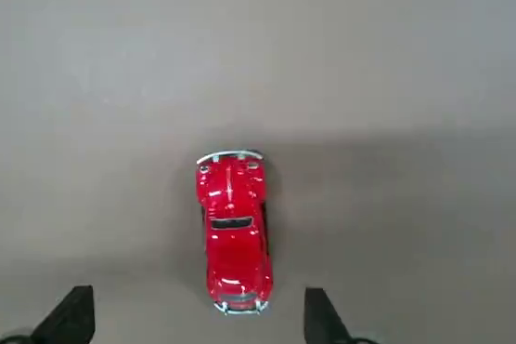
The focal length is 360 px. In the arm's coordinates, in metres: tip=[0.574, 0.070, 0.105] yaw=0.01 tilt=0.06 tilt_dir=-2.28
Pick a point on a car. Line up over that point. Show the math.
Car: pixel (232, 228)
Spot straight below the gripper: (214, 234)
Offset right in the image ≈ 0.012 m
Offset up in the image ≈ 0.004 m
Image right, in the arm's axes = (cos(yaw), sin(yaw)) = (cos(0.01), sin(0.01)) = (1.000, 0.010)
Image up, in the arm's axes = (-sin(yaw), cos(yaw)) = (-0.010, 1.000)
Move = offset right × image right + offset up × image up = 0.012 × (1.000, 0.010) + 0.004 × (-0.010, 1.000) = (0.012, 0.004) m
Target = tip + move = (0.574, 0.070) + (0.012, 0.004) = (0.586, 0.074) m
Distance to move = √(0.012² + 0.004²) = 0.013 m
Lined up to begin with (within 0.02 m)? 0.013 < 0.02, so yes
